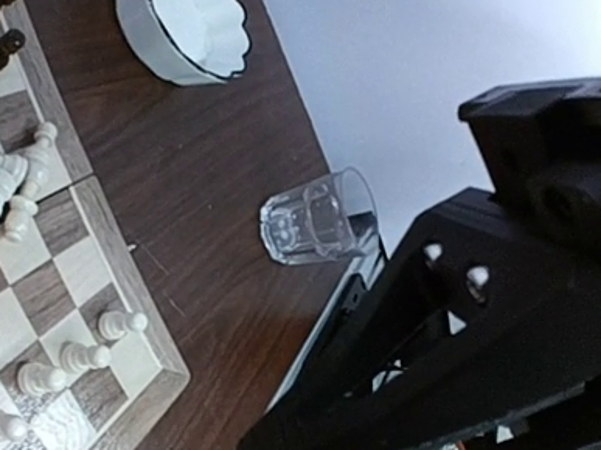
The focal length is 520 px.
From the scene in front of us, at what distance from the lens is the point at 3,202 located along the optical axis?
0.22 metres

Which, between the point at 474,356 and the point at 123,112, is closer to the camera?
the point at 474,356

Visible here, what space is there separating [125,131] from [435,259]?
11.34 inches

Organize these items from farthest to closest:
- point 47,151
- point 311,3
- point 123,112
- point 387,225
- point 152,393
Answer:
point 387,225, point 311,3, point 123,112, point 152,393, point 47,151

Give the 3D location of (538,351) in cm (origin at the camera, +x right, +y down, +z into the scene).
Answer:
(4.0, 2.1, 8.0)

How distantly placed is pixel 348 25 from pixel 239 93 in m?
0.21

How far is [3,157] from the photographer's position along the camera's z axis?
22.0cm

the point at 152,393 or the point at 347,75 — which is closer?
the point at 152,393

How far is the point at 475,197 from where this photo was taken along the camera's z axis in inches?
4.93

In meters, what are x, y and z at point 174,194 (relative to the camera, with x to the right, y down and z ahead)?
(-0.095, -0.023, 0.388)

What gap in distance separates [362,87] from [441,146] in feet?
0.42

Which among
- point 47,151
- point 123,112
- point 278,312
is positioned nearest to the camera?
point 47,151

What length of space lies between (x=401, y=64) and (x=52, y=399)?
552mm

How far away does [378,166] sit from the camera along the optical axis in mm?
691

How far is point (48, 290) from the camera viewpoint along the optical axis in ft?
0.79

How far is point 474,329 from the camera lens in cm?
8.6

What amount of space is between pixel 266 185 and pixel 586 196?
44.6 cm

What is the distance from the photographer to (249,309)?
44.0 cm

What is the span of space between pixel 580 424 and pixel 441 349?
0.128ft

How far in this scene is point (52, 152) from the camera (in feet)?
0.86

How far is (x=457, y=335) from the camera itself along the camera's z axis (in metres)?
0.09

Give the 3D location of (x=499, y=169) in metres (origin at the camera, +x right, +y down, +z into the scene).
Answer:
(0.048, -0.013, 0.120)
